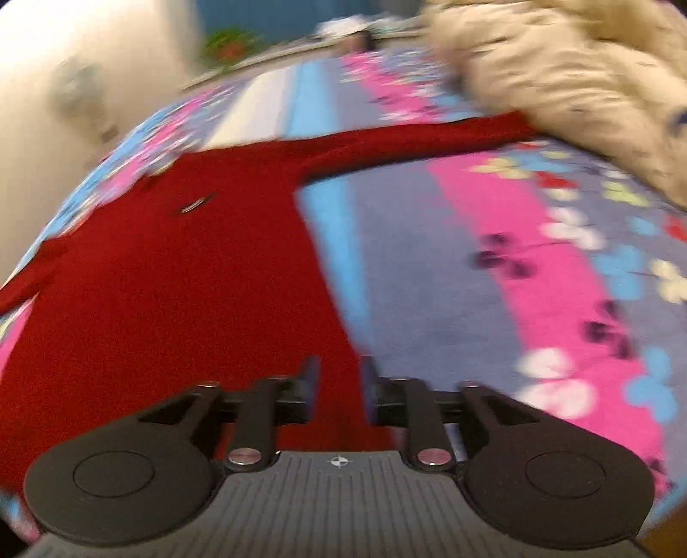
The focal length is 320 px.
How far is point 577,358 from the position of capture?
198 millimetres

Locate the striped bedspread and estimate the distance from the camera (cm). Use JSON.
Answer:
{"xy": [515, 279], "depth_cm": 25.8}

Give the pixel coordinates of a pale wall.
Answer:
(64, 65)

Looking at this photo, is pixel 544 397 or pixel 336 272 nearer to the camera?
pixel 544 397

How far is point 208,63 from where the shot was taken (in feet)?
5.418

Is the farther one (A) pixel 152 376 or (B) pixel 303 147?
(B) pixel 303 147

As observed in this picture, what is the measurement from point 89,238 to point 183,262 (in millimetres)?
293

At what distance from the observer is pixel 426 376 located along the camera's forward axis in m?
0.217

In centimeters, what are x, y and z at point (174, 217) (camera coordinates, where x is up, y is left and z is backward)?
(9.8, 22.9, -39.9)

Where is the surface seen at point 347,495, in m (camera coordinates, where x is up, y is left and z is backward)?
(-0.036, -0.001, -0.047)

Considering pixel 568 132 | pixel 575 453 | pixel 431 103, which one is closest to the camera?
pixel 575 453

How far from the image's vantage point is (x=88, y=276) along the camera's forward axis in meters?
0.355

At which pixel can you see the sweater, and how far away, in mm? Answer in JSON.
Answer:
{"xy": [171, 301], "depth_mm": 299}

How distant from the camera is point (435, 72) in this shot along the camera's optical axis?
82.7cm

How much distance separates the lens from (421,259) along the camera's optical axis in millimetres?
292

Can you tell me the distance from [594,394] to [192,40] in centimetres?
287.9

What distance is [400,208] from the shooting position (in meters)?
0.349

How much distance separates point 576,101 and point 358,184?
40.3 centimetres

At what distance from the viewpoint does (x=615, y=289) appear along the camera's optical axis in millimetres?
227

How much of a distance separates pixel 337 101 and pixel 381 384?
0.772m
